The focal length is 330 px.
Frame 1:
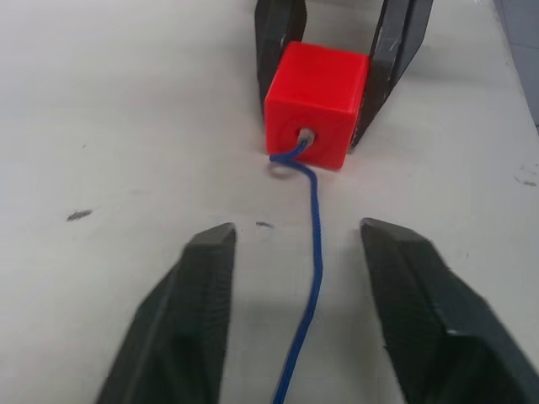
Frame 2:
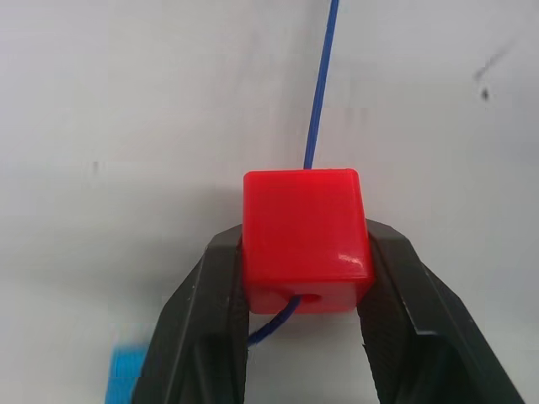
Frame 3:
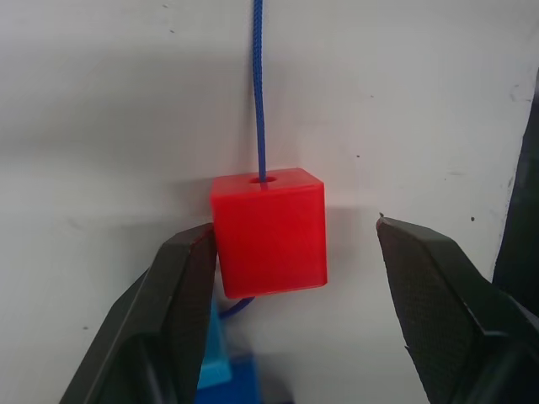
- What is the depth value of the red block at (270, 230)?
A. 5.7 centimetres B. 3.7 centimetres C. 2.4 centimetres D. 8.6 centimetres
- D
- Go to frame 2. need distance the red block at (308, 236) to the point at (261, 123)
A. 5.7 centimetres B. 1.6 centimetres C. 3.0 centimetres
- A
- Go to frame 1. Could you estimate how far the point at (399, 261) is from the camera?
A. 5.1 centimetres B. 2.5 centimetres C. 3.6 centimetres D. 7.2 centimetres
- D
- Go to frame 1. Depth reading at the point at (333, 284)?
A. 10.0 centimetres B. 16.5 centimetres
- A
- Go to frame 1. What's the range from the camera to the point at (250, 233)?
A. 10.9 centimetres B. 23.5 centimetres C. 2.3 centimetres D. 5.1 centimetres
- A
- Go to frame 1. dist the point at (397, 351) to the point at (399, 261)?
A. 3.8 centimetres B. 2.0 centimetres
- B
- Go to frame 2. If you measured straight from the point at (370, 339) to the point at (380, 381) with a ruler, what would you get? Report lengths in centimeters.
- 0.9 centimetres
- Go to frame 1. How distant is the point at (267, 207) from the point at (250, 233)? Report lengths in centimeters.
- 1.2 centimetres
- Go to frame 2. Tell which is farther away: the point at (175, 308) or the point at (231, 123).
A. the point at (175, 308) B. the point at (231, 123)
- B
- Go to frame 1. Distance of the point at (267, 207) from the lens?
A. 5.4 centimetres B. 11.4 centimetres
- B
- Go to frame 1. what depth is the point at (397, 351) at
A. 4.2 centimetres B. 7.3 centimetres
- B
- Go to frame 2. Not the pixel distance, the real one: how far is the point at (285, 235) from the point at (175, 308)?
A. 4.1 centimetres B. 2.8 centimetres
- B
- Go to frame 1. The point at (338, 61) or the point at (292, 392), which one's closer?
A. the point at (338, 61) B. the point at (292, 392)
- B
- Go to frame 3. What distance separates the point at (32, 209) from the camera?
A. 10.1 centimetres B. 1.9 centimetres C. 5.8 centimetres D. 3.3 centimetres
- A
